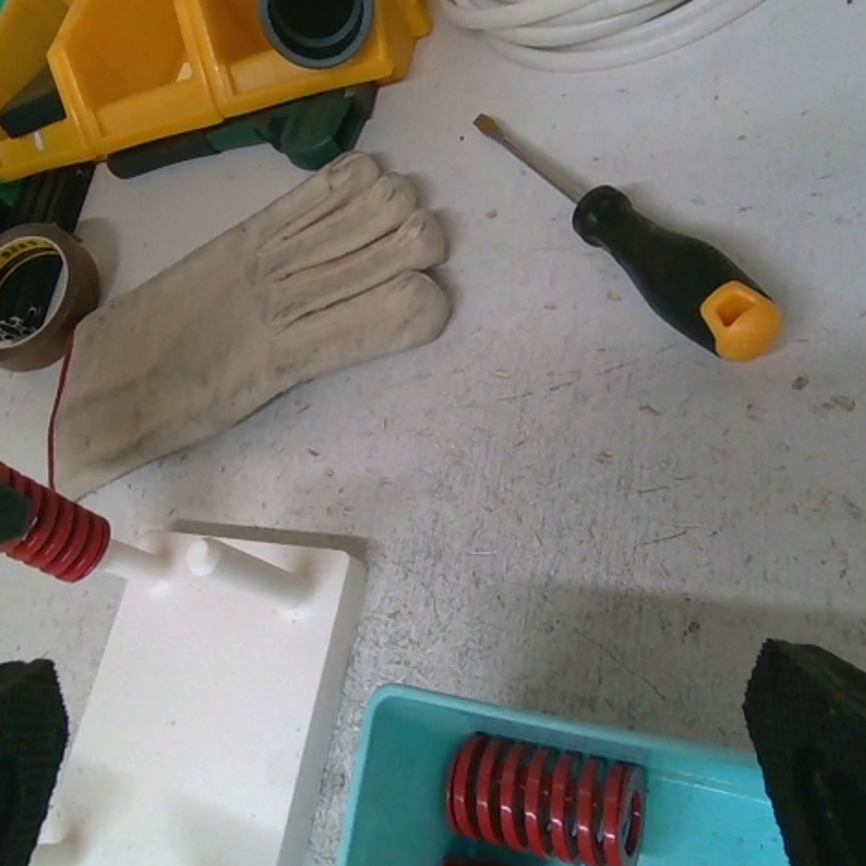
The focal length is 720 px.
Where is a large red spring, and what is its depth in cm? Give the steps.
Location: (567, 807)
Edge pixels: (448, 777), (642, 825)
Size in the image = √((642 − 448)² + (825 − 777)²) = 200 px
True size ≈ 5.5 cm
Depth = focal length × true size / size in the image = 720 × 5.5 / 200 = 19.8 cm
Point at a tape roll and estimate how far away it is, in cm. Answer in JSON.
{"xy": [17, 318], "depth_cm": 47.7}
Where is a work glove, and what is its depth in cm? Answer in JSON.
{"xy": [309, 290], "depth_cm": 34.1}
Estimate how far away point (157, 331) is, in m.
0.395
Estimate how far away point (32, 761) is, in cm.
8.9
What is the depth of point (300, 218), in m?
0.374
